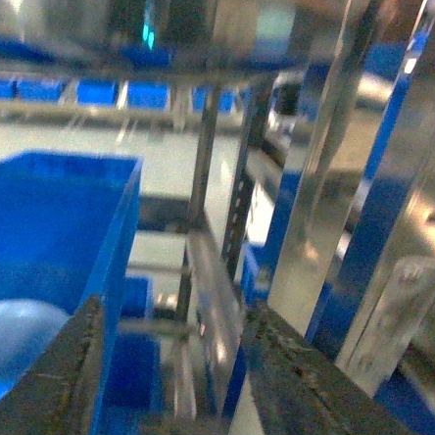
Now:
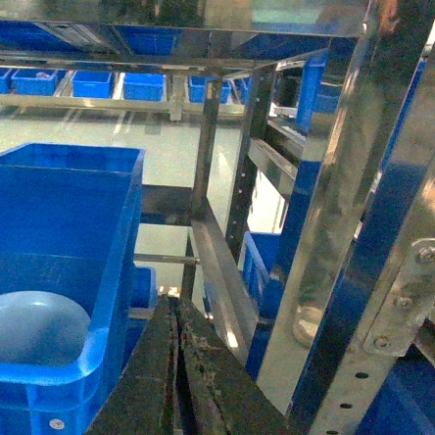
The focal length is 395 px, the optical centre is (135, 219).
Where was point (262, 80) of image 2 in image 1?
[260, 92]
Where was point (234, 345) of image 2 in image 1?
[222, 356]
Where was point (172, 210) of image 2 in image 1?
[171, 218]
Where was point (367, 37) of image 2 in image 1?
[344, 54]
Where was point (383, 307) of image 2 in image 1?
[368, 325]
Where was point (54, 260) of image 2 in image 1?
[47, 268]
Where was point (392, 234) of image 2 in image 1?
[375, 252]
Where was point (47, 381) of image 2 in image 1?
hidden
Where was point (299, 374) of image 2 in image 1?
hidden
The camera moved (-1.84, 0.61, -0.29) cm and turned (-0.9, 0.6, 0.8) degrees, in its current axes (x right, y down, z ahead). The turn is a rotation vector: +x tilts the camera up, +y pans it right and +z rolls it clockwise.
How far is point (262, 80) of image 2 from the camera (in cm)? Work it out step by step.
Same point in image 1: (260, 92)
Lens distortion: small
With the camera's turn undone = (260, 92) rotated by (0.9, -0.6, -0.8) degrees = (254, 84)
Parallax in x = 254 - 262 = -8 px, too small to triangulate
Estimated depth ≈ 92.4 cm
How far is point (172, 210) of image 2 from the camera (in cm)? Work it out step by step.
Same point in image 1: (171, 218)
Lens distortion: small
With the camera's turn undone = (171, 218) rotated by (0.9, -0.6, -0.8) degrees = (167, 211)
Parallax in x = 167 - 172 = -5 px, too small to triangulate
Estimated depth ≈ 105.5 cm
